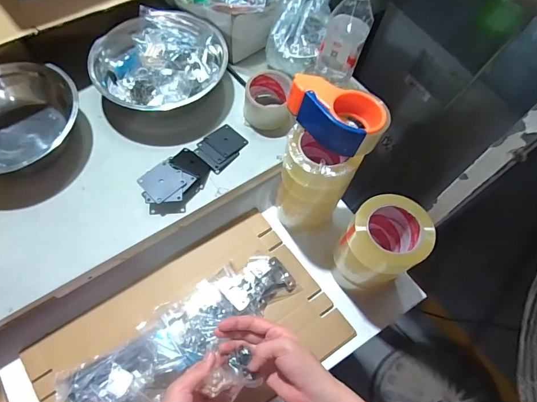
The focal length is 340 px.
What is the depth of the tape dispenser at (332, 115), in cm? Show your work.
Endpoints: (287, 96), (386, 130)
True span ≈ 15.0 cm
Span in pixels = √((386 - 287)² + (130 - 96)²) = 105 px
Distance = focal length · true span / span in pixels = 340 · 15.0 / 105 = 48.6 cm
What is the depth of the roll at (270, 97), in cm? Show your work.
Endpoints: (267, 70), (267, 131)
True span ≈ 11.4 cm
Span in pixels = 131 - 70 = 61 px
Distance = focal length · true span / span in pixels = 340 · 11.4 / 61 = 63.5 cm
